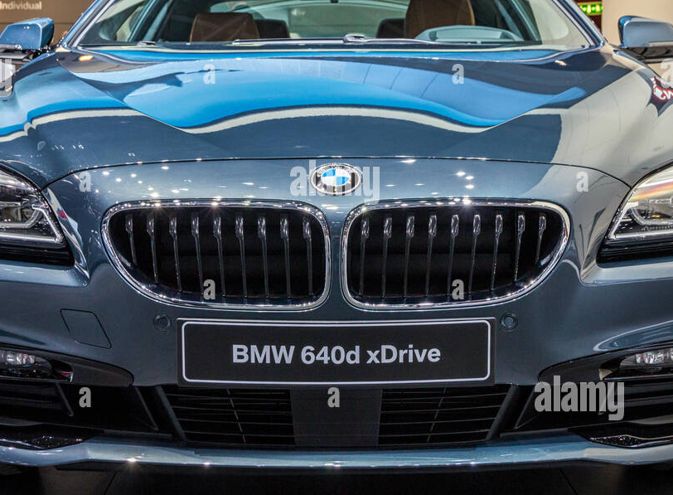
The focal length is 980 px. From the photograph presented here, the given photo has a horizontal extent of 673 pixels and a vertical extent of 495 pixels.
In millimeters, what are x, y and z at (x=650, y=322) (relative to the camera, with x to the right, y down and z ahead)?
(510, 123, 1597)

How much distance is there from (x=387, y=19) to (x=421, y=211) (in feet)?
5.04

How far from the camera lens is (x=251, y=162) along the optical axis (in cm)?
161

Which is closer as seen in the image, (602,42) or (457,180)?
(457,180)

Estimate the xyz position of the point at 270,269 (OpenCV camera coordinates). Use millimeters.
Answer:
(-106, 36, 1578)

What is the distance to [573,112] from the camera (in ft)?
5.78

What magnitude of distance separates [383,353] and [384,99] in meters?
0.49

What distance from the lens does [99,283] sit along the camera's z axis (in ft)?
5.16

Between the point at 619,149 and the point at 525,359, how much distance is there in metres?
0.41

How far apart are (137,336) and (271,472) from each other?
1.00ft

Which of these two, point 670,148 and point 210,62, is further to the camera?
point 210,62

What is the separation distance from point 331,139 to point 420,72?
419mm

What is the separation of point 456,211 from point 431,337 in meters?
0.21

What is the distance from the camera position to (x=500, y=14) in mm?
2855

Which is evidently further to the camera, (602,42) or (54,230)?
(602,42)

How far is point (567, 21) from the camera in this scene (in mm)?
2586

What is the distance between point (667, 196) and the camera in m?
1.66

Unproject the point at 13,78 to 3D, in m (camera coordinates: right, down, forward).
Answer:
(-0.70, -0.36, 2.10)

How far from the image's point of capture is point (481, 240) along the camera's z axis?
158cm

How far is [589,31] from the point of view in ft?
8.17

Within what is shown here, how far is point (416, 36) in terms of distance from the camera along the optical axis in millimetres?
2728
